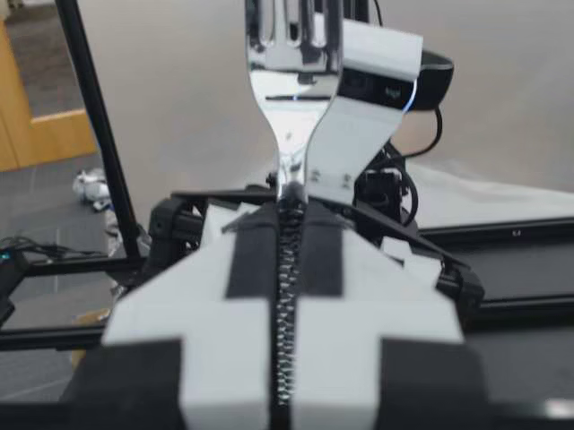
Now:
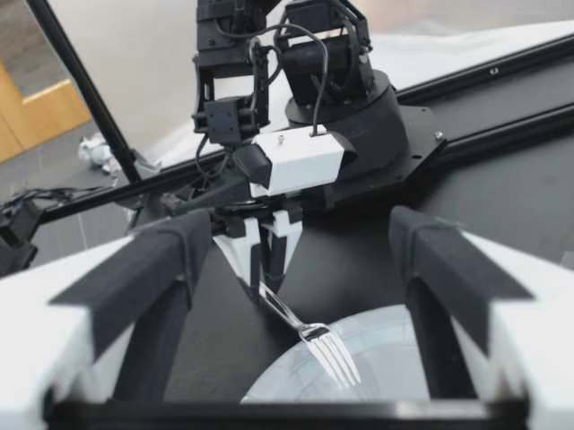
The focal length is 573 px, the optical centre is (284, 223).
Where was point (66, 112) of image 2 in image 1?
[71, 140]
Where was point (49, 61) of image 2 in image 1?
[67, 85]
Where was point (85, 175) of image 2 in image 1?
[73, 207]
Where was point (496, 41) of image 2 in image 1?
[519, 199]
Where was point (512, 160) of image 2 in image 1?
[525, 338]
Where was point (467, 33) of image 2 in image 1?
[491, 183]
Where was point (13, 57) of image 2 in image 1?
[33, 74]
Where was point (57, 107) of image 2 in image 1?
[64, 133]
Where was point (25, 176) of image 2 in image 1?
[13, 193]
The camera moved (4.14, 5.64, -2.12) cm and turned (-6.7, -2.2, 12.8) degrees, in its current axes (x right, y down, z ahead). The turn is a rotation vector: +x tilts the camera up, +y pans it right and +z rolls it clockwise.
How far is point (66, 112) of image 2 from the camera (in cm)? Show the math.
Match in image 1: (71, 140)
Lens distortion: small
Without the rotation = (71, 140) rotated by (6.7, 2.2, -12.8) degrees = (71, 120)
Shift in y = 120 - 112 = 8 px, too small to triangulate
Estimated depth: about 359.0 cm
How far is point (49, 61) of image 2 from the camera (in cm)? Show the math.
Match in image 1: (67, 85)
Lens distortion: small
Without the rotation = (67, 85) rotated by (6.7, 2.2, -12.8) degrees = (53, 66)
Shift in y = 66 - 61 = 5 px, too small to triangulate
Estimated depth: about 511.9 cm
